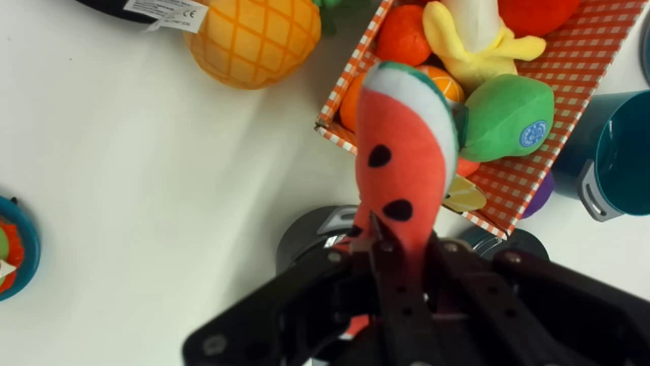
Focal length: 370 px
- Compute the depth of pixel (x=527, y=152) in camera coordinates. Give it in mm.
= 296
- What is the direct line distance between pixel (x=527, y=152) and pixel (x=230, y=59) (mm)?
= 237
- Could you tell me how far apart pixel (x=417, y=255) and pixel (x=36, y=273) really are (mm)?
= 339
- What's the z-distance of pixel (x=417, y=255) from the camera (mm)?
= 137
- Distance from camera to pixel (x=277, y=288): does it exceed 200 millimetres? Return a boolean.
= False
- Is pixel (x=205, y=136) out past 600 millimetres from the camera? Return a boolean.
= False
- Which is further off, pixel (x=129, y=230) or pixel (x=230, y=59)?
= pixel (x=129, y=230)
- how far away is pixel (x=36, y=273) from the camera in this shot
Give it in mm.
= 320
